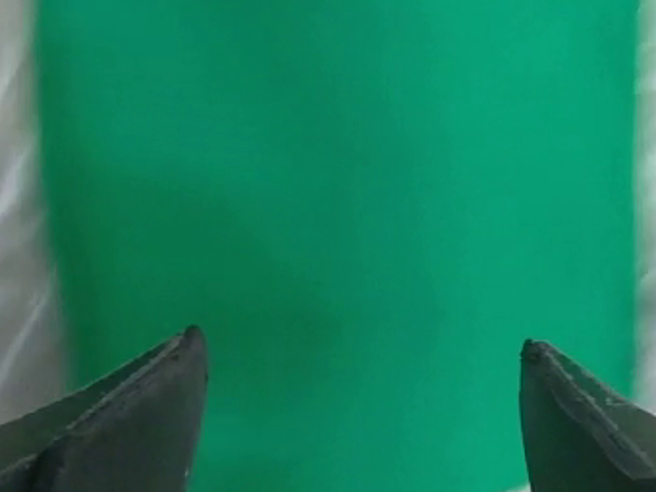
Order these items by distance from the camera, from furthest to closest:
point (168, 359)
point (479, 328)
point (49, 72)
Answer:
point (479, 328) > point (49, 72) > point (168, 359)

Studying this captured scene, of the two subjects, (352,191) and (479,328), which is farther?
(479,328)

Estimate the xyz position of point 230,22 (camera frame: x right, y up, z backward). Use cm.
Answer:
(-2.8, 6.6, -22.8)

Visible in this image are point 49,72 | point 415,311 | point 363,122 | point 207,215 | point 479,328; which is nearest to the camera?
point 49,72

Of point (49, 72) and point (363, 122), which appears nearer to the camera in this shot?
point (49, 72)

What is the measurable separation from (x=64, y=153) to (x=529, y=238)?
0.185 metres

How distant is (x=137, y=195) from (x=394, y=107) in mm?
94

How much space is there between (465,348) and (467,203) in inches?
2.26

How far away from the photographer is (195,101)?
226 millimetres

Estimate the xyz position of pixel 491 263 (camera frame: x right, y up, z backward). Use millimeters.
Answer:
(65, -7, -299)

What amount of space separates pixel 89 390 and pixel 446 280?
19.1cm

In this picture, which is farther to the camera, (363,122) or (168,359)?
(363,122)

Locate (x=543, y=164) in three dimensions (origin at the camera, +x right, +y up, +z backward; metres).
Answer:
(0.089, 0.033, -0.307)

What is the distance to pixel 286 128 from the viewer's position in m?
0.241

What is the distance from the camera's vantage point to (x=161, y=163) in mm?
223

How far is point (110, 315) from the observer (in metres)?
0.221

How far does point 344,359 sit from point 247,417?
0.130 feet

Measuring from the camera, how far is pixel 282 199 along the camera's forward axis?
0.243 m

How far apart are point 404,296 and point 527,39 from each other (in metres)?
0.112

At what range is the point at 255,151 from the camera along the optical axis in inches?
9.33

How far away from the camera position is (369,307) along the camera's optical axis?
26.6 cm

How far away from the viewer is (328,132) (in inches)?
9.82

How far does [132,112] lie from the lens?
8.56 inches
